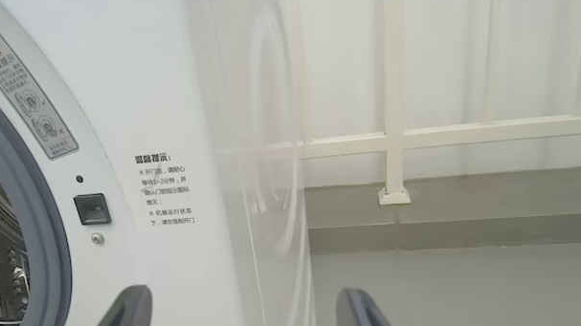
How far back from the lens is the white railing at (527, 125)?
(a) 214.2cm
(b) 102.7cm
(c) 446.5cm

b

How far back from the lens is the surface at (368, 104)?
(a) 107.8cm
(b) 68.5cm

a

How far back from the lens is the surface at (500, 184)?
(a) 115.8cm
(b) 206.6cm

a

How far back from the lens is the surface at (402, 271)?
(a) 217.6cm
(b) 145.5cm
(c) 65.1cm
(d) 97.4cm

d

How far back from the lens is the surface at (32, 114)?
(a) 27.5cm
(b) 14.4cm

a

